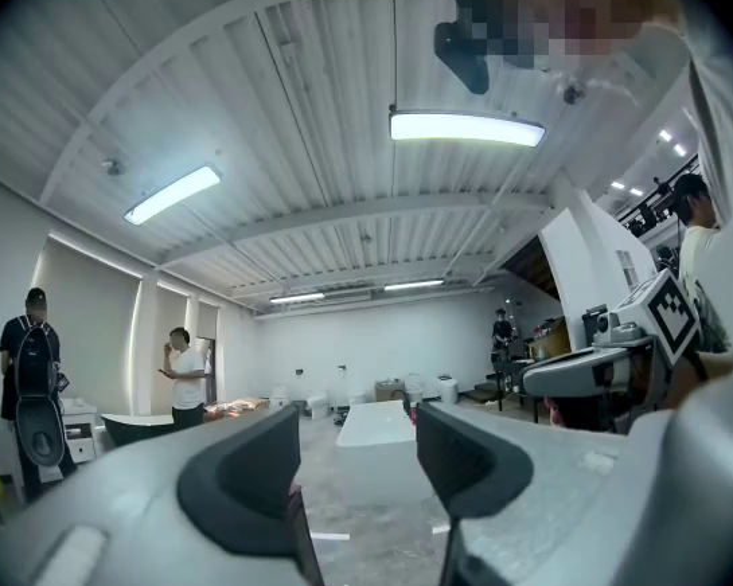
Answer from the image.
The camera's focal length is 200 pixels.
Prompt: Point to a distant white tub.
Response: x=375, y=446

